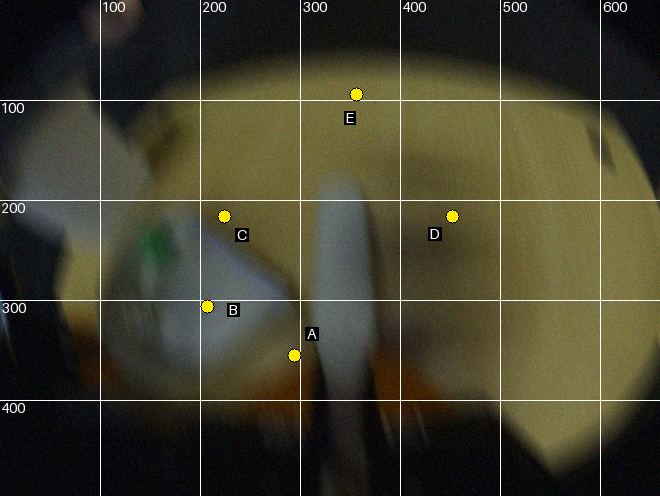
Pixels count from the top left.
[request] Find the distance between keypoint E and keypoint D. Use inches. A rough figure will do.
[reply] 9 inches
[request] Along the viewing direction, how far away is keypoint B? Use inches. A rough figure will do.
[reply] Roughly 8 inches.
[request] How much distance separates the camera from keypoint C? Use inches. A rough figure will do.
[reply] Roughly 10 inches.
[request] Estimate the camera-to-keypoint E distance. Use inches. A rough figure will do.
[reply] Roughly 11 inches from the viewpoint.
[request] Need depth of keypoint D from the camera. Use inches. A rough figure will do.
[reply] Depth: 8 inches.
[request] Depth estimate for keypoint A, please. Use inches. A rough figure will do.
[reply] The depth is 7 inches.
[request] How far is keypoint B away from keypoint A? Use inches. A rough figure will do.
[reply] 4 inches
